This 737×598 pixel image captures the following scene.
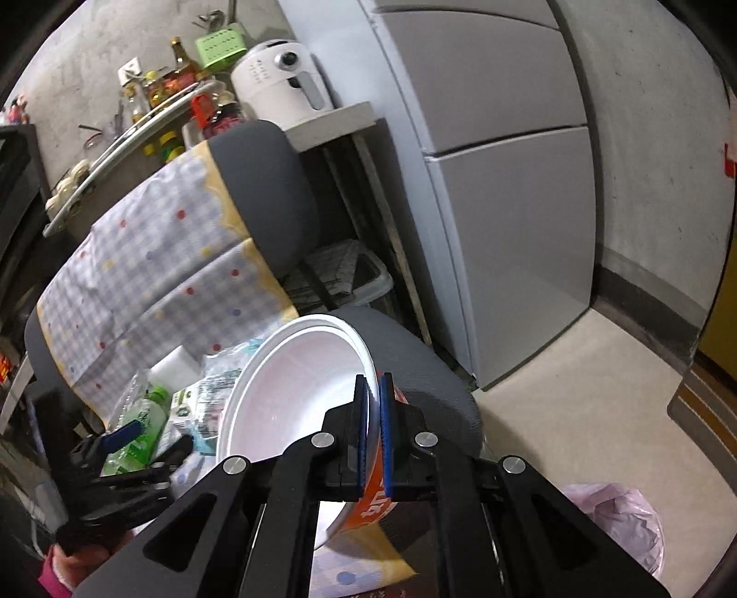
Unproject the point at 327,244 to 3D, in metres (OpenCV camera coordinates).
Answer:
(-0.150, -0.233, 0.929)

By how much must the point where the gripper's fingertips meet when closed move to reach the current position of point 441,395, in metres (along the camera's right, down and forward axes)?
(0.059, 0.034, 0.104)

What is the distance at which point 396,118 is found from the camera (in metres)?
0.41

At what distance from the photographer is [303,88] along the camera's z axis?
479 mm

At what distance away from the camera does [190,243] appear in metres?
0.36

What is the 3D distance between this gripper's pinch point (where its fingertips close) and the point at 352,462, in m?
0.06

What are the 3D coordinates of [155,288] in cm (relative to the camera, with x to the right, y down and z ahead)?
(-34.8, -4.0, 35.8)

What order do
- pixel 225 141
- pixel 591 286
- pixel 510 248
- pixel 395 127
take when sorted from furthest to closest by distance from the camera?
pixel 591 286 > pixel 510 248 > pixel 395 127 > pixel 225 141

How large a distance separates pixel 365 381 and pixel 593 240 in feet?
2.75

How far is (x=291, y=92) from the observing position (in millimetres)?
497

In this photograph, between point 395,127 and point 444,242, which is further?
point 444,242

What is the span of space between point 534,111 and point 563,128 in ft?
0.38

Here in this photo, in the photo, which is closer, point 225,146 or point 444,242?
point 225,146

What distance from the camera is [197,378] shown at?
0.41 meters

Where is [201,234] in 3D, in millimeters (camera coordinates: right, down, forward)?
(-261, -121, 367)

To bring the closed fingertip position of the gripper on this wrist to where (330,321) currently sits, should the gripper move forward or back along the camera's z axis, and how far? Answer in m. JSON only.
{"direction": "forward", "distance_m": 0.030}

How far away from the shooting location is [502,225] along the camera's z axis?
47.4 cm

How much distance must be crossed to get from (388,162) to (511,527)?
2.022 feet

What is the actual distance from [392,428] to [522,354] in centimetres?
74.7

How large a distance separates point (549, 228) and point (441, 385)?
0.51 m

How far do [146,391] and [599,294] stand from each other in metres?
1.25

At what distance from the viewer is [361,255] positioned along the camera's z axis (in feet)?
2.60

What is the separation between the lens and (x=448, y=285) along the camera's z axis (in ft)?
2.00

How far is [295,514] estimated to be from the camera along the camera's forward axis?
0.05 meters

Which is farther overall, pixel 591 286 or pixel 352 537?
pixel 591 286

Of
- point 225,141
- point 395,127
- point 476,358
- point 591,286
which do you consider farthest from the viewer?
point 591,286

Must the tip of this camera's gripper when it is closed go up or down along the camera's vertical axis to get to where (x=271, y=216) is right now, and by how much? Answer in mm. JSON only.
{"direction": "up", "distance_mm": 181}
